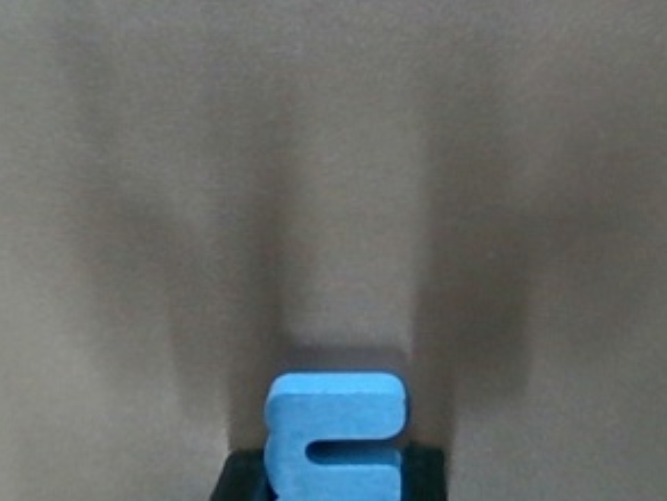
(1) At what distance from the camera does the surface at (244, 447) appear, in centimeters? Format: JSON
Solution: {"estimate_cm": 16.1}
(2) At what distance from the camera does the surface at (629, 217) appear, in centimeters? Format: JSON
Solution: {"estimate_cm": 14.7}
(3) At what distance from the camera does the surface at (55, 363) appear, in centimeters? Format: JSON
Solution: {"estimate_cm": 15.8}
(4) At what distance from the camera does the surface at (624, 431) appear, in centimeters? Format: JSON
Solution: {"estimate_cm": 15.8}
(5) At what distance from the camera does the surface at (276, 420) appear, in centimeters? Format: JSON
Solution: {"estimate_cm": 15.2}
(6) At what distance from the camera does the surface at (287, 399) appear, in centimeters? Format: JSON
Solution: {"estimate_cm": 15.1}
